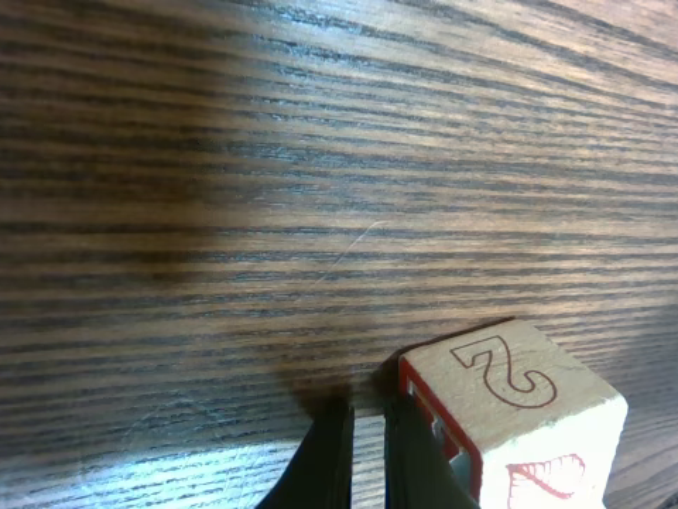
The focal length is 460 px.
From where this photo was taken, how far away is point (x=552, y=450)? [centimeters] Tell me briefly.
Answer: Approximately 8 centimetres.
Please report the distance between the lens and point (x=319, y=458). [centimeters] Tell me briefly.
Answer: Somewhere near 7 centimetres.
Work out whether point (x=396, y=301) or point (x=30, y=256) is the more distant one. Answer in a sentence.
Answer: Point (x=396, y=301) sits farther back.
Work out how far point (x=85, y=461) is from the camera's viewpoint. [centimeters] Tell me briefly.
Answer: Roughly 8 centimetres.
Depth reading at point (x=541, y=412)? [centimeters] Tell me briefly.
Answer: Estimated at 8 centimetres.
What's the range from the camera to point (x=485, y=74)? [centimeters] Tell me briefly.
Answer: Estimated at 8 centimetres.
